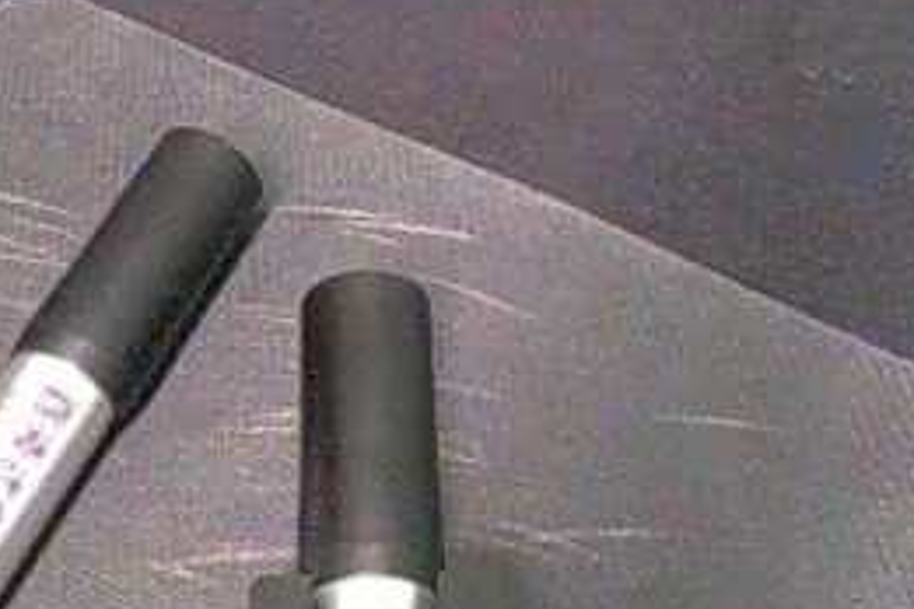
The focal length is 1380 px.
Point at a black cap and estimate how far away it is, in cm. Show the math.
Location: (145, 274)
Endpoints: (97, 228), (201, 299)
Apparent span = √((201 − 97)² + (299 − 228)²) = 126 px
Actual span ≈ 1.9 cm
Depth = focal length × actual span / apparent span = 1380 × 1.9 / 126 = 20.8 cm
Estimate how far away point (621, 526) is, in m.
0.196
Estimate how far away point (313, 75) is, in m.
0.252
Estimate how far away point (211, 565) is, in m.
0.192
